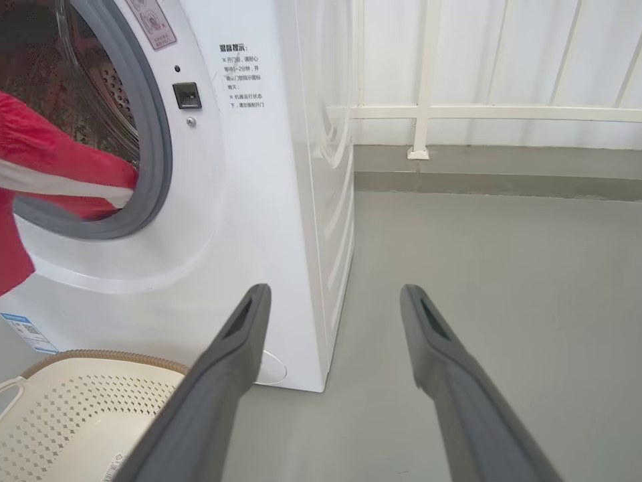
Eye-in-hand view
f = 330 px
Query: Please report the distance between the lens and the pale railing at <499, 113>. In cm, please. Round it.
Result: 93 centimeters
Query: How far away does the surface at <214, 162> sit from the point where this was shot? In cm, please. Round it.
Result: 31 centimeters
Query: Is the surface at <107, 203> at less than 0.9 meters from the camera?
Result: yes
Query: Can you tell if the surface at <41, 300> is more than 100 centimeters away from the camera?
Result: no
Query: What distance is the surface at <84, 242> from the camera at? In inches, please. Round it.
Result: 16 inches
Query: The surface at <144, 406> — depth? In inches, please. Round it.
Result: 19 inches
